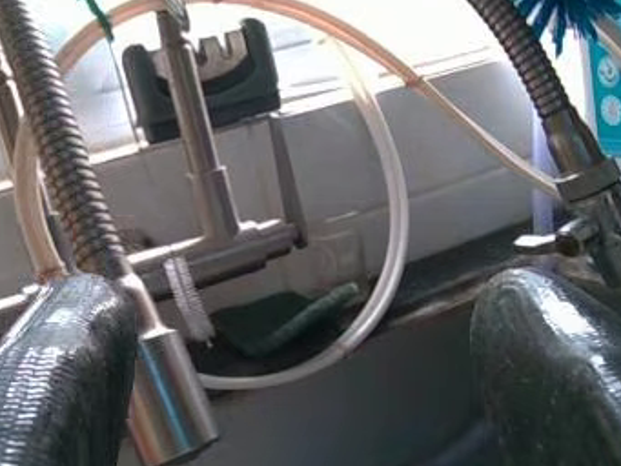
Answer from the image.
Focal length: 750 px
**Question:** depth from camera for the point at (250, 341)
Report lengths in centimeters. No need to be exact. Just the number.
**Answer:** 41

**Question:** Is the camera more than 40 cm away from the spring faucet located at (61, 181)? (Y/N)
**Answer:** N

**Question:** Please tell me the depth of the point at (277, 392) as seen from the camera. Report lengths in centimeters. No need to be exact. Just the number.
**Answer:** 41

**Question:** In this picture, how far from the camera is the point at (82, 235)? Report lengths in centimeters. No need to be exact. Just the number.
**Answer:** 19

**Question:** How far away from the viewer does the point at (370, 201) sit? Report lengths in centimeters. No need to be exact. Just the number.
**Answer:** 48

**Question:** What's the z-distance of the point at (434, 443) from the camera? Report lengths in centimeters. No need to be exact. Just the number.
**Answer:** 46

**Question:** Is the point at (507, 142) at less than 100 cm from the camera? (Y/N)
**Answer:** Y

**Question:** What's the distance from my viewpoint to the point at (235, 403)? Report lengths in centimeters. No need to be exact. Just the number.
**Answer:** 40

